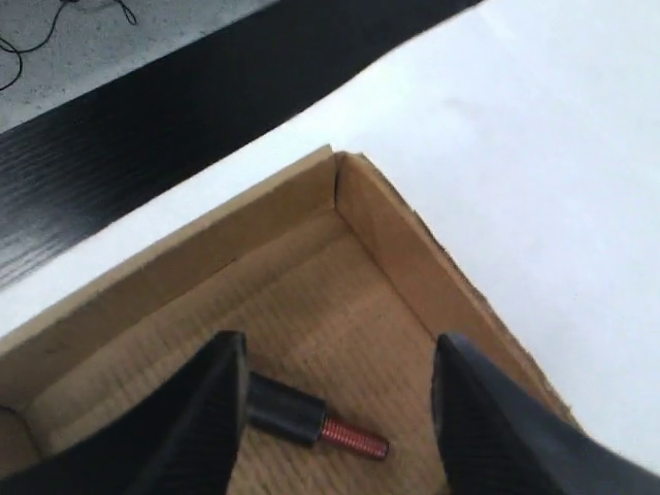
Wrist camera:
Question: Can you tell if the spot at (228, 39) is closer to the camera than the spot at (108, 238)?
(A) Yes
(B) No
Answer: B

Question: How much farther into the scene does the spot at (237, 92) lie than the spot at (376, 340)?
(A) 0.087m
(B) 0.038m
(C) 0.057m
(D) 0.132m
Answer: B

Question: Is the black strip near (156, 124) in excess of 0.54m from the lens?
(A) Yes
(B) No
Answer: B

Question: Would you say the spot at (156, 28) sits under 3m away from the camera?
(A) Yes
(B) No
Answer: A

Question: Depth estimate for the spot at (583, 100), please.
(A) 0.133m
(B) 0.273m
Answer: B

